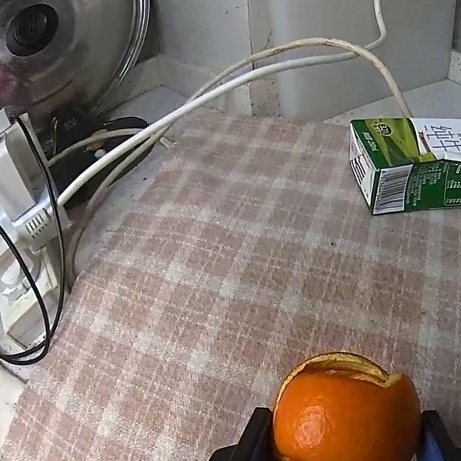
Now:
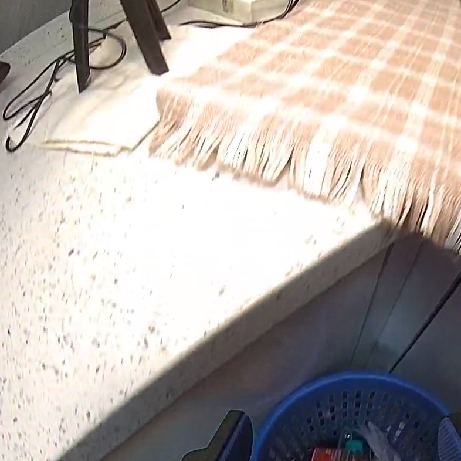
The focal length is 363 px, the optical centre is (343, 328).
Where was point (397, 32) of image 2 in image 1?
[181, 384]
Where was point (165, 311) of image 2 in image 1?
out of view
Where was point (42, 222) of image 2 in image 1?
out of view
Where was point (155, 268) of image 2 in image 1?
out of view
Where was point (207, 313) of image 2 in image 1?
out of view
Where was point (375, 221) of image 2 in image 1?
out of view
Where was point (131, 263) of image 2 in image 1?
out of view
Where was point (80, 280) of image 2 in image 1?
out of view
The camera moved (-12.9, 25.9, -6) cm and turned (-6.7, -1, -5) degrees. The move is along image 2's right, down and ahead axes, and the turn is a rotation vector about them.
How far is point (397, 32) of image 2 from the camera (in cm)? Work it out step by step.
Match in image 1: (181, 384)
Lens distortion: too large to triangulate
Estimated depth ≈ 23.5 cm
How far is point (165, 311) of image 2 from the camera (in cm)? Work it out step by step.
Match in image 1: out of view, so can't triangulate
Estimated depth ≈ 13.4 cm
